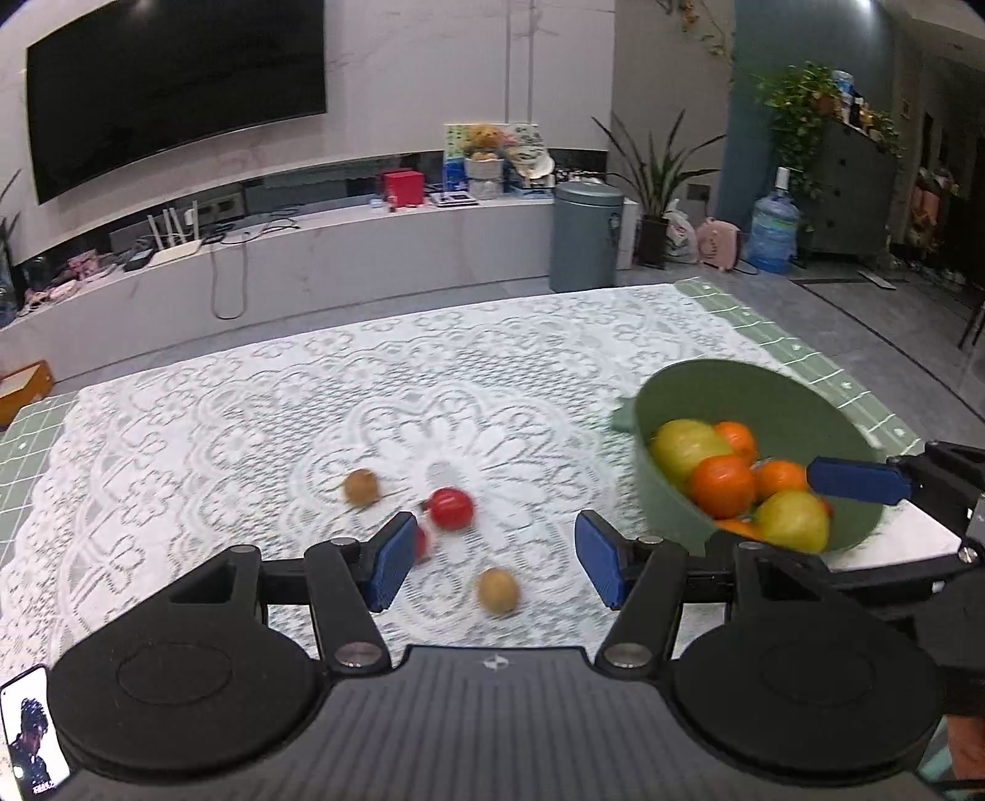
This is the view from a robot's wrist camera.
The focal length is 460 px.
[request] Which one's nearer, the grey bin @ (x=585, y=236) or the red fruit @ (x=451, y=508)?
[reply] The red fruit.
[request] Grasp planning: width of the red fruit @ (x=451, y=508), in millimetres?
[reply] 33mm.
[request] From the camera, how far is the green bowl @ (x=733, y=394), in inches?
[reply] 13.7in.
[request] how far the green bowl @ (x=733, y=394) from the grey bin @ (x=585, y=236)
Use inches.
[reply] 50.6in.
